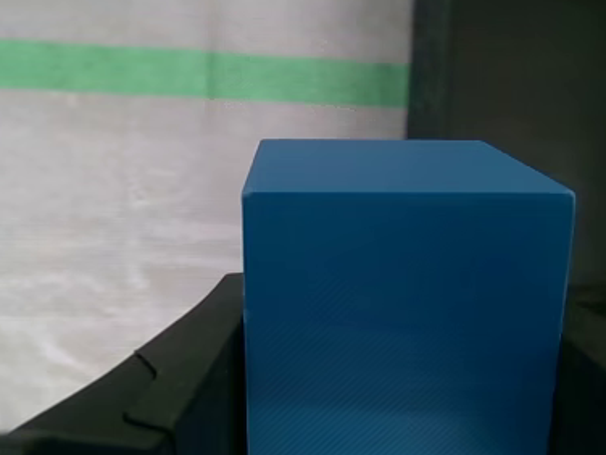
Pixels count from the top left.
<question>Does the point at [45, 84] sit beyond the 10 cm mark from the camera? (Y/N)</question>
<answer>Y.</answer>
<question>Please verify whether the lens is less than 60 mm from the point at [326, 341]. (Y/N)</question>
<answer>N.</answer>
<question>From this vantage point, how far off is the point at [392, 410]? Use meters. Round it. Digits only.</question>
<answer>0.08</answer>
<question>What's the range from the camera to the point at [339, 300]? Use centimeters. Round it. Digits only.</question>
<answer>8</answer>
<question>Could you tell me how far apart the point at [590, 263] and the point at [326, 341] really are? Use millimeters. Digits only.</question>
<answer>241</answer>
